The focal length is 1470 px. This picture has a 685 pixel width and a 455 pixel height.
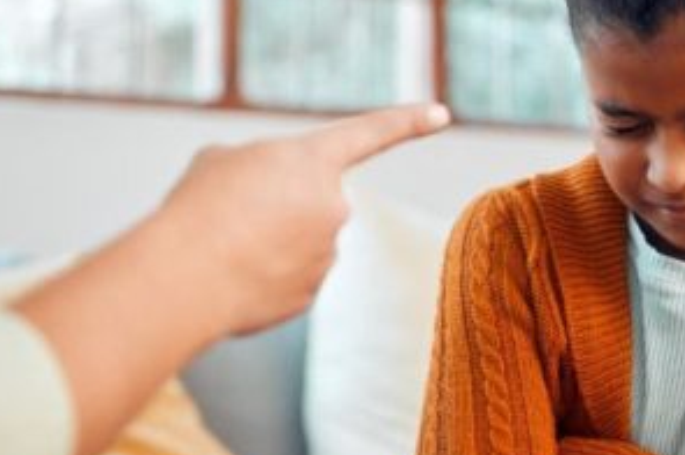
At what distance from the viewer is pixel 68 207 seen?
355 cm

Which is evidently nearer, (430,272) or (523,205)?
(523,205)

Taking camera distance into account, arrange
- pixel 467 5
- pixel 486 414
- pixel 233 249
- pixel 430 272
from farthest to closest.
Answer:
1. pixel 467 5
2. pixel 430 272
3. pixel 486 414
4. pixel 233 249

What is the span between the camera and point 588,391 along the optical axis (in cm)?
114

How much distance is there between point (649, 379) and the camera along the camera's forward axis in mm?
1164

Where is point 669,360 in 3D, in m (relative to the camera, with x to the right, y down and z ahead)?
(0.26, 0.11, 1.16)

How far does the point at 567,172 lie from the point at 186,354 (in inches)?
28.6

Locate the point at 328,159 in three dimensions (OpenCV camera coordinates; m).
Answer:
(-0.01, -0.03, 0.66)

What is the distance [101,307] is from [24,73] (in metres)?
3.25

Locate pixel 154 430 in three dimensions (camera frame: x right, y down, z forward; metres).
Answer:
(-0.30, 0.32, 2.37)

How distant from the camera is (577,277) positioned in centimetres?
117

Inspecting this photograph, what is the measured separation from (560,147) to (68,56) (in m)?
1.57

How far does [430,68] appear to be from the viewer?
14.3 feet

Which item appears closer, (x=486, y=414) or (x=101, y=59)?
(x=486, y=414)

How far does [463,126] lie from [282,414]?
1.87 m

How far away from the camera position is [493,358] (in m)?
1.14

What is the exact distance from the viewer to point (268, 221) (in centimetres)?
62

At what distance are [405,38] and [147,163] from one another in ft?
3.43

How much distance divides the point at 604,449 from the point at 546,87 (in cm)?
363

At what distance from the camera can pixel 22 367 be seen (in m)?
0.52

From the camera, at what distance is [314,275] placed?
0.65 meters

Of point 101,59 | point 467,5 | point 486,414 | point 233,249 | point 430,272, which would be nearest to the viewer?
point 233,249

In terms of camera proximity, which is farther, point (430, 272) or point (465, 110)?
point (465, 110)
